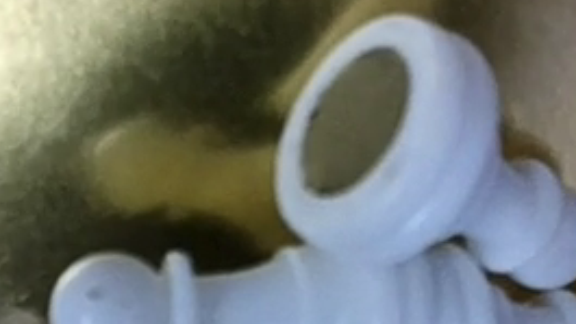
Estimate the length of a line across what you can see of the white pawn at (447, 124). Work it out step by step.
Actual size ~ 1.2 cm
Opposite edges: (428, 247), (462, 38)
Size in pixels = sqrt((462 - 428)**2 + (247 - 38)**2) = 212 px
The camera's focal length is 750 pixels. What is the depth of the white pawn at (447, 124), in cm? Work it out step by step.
Depth = focal length * actual size / size in pixels = 750 * 1.2 / 212 = 4.2 cm
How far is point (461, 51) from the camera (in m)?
0.040
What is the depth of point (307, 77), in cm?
4.9
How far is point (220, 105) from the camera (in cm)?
5.0
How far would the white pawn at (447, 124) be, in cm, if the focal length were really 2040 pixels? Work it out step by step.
Depth = focal length * actual size / size in pixels = 2040 * 1.2 / 212 = 11.5 cm
